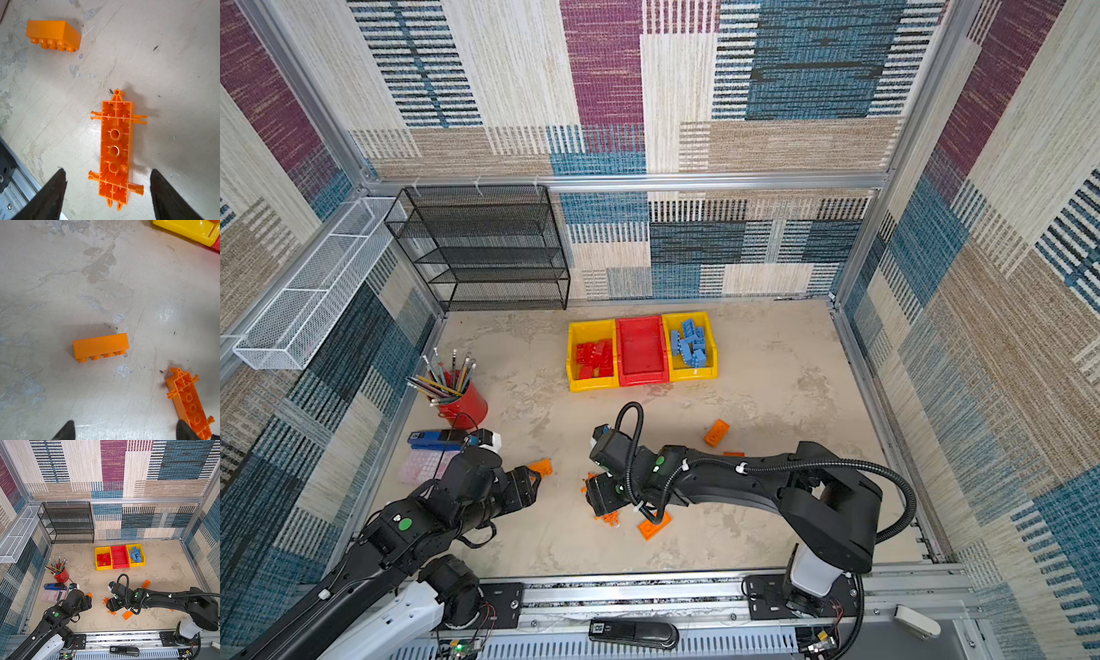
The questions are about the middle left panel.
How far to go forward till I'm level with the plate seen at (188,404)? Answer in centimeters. I'd say 8.8 cm.
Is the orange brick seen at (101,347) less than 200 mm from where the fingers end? Yep.
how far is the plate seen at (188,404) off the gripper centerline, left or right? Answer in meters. Should be 0.090 m to the right.
